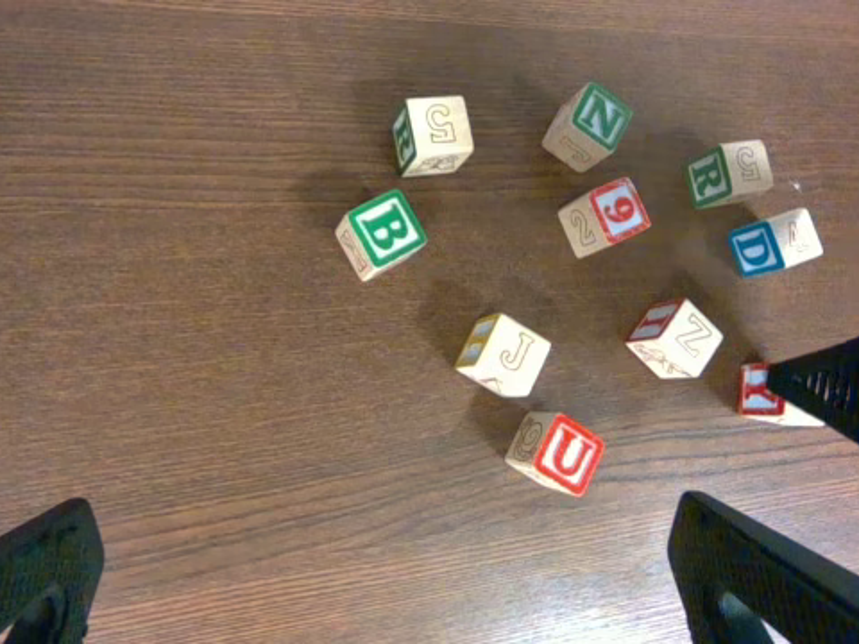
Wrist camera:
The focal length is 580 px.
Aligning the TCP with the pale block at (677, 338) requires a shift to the right.
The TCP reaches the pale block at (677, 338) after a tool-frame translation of 15.1 cm to the right, 6.9 cm down and 19.9 cm forward.
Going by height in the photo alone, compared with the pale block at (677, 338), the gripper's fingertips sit lower.
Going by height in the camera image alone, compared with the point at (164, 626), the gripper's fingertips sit higher.
